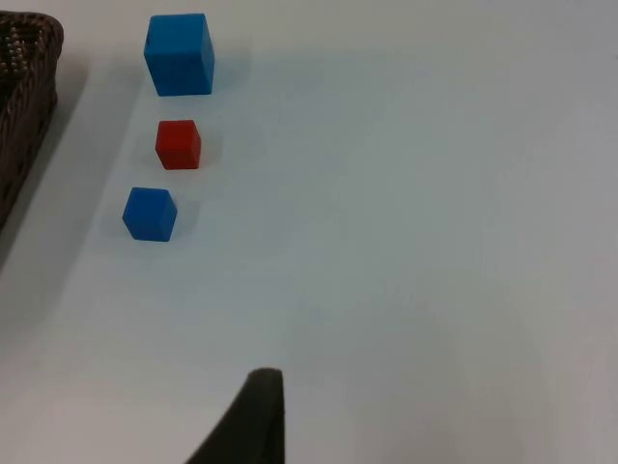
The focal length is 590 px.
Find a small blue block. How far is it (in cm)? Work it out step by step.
Pixel: (149, 217)
Edges: (124, 212), (176, 216)
Span in the image = sqrt((176 - 124)^2 + (216 - 212)^2) = 52 px
Actual span ≈ 4.2 cm
Distance from the camera = focal length * actual span / span in the image = 590 * 4.2 / 52 = 47.7 cm
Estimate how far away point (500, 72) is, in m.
0.530
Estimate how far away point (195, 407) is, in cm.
39.2
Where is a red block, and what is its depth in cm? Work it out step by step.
Pixel: (179, 142)
Edges: (177, 121), (179, 169)
Span in the image = sqrt((179 - 177)^2 + (169 - 121)^2) = 48 px
Actual span ≈ 3.9 cm
Distance from the camera = focal length * actual span / span in the image = 590 * 3.9 / 48 = 47.9 cm
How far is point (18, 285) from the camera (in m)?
0.445
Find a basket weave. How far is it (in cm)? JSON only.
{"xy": [31, 36], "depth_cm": 49.8}
